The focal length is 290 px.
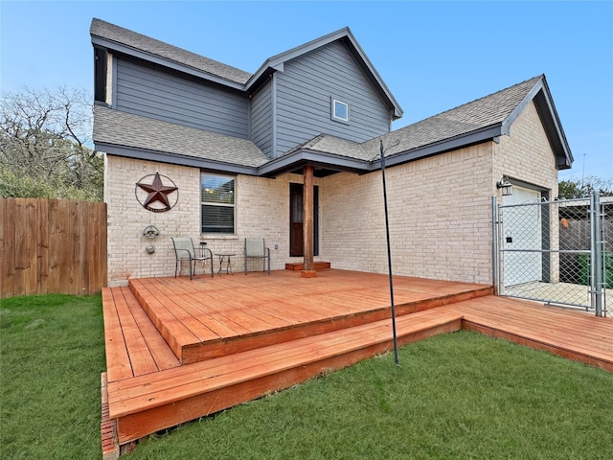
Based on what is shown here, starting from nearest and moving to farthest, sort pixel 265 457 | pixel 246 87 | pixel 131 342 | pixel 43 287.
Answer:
pixel 265 457 → pixel 131 342 → pixel 43 287 → pixel 246 87

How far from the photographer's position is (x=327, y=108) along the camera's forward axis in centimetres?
845

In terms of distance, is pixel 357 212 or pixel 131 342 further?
pixel 357 212

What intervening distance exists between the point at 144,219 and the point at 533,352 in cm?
635

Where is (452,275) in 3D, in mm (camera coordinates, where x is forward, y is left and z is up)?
(5445, -2731, -851)

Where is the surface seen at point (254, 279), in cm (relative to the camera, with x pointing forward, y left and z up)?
(575, 103, -97)

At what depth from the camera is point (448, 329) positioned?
10.9 feet

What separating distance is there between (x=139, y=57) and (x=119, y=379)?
746cm

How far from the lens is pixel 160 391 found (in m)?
1.73

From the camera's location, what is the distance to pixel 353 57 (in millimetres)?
9102

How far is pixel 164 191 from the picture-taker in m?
6.01

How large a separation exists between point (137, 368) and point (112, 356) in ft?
1.21

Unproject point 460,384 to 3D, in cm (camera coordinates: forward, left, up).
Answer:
(214, -113, -113)

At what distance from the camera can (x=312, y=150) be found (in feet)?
19.4

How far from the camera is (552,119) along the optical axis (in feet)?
19.8

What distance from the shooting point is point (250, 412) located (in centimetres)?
182

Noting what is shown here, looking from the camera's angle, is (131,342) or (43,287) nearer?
(131,342)

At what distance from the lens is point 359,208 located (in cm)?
732

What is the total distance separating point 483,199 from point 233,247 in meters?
5.21

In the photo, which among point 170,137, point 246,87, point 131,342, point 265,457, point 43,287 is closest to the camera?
point 265,457

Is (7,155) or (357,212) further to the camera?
(7,155)

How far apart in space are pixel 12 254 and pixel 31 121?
1194cm

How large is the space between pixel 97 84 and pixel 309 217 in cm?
707
